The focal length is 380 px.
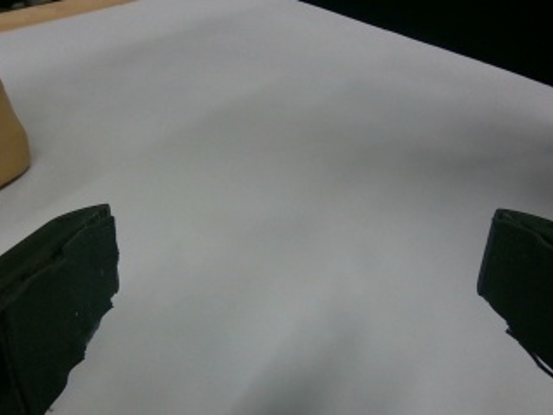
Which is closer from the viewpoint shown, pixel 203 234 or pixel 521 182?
pixel 203 234

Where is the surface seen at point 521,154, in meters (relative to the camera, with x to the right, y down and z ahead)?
(0.199, -0.043, 0.311)

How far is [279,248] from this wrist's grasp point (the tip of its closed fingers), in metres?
0.09

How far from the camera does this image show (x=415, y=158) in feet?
0.94

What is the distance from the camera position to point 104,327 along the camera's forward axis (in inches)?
6.12

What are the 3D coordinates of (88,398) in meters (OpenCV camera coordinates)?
(-0.070, 0.071, 0.135)

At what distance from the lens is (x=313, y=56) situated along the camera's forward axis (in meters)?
0.40

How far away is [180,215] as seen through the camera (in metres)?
0.21

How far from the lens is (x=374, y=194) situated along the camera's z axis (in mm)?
247

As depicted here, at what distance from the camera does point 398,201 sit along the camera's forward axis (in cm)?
24.6

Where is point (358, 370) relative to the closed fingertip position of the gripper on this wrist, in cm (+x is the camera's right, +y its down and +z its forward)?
(2.9, 6.3, 4.8)

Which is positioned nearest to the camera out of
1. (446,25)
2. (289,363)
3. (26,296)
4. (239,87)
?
(26,296)

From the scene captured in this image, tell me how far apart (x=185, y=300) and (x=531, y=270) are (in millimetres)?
136

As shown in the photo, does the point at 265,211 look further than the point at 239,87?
No

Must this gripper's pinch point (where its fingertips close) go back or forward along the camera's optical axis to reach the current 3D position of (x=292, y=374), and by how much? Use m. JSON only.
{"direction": "forward", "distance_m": 0.042}

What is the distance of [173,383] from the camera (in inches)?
5.69

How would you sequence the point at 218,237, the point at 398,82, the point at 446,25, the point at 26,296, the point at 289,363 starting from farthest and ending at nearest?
the point at 446,25 → the point at 398,82 → the point at 218,237 → the point at 289,363 → the point at 26,296

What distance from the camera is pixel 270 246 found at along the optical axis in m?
0.20

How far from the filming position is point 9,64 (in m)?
0.29

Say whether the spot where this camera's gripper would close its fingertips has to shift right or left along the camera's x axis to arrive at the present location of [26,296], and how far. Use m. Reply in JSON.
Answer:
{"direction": "left", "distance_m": 0.048}

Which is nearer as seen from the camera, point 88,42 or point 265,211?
point 265,211

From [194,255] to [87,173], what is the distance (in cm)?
9.0

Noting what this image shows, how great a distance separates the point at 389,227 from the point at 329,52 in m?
0.26

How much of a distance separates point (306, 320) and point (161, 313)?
6.6 cm

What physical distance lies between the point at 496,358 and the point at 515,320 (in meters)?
0.12

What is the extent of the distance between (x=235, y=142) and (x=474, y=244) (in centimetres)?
16.6

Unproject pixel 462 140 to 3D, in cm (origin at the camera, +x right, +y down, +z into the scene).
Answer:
(15.3, -5.5, 31.4)
